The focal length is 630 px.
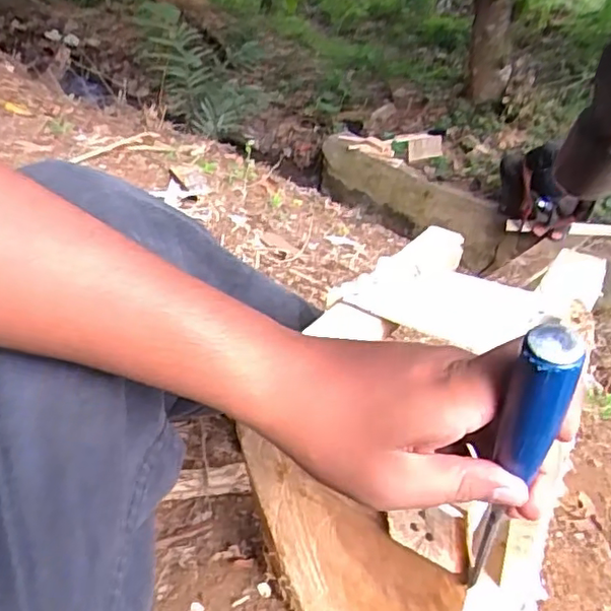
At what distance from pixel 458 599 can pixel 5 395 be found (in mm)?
310

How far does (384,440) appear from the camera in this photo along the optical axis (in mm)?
270

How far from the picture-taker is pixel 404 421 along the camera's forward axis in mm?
268

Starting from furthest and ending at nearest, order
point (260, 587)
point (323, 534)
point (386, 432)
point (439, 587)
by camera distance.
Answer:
point (260, 587) > point (323, 534) > point (439, 587) > point (386, 432)

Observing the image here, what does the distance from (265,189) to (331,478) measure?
2156mm

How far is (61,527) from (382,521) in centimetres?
20.9

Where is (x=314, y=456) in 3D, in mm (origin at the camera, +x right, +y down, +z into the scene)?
(4, 65, 276)

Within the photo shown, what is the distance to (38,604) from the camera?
0.273m

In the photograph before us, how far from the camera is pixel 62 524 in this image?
0.289m

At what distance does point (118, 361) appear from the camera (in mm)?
279

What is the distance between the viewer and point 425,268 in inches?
21.84

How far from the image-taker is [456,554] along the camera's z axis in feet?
1.258

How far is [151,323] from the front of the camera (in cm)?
27.0

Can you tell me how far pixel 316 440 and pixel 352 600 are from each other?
0.279m

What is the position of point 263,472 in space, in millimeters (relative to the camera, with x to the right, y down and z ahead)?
(-31, 122, 462)

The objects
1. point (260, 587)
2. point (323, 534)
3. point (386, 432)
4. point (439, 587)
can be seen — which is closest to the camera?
point (386, 432)

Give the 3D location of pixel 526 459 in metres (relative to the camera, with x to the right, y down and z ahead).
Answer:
(0.097, 0.068, 0.279)

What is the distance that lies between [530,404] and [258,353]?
114mm

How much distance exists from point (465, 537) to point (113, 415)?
21.4 cm

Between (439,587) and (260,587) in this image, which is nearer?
(439,587)

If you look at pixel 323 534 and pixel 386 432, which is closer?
pixel 386 432

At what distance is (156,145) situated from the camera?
234.5cm

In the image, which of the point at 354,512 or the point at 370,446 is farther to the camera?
the point at 354,512
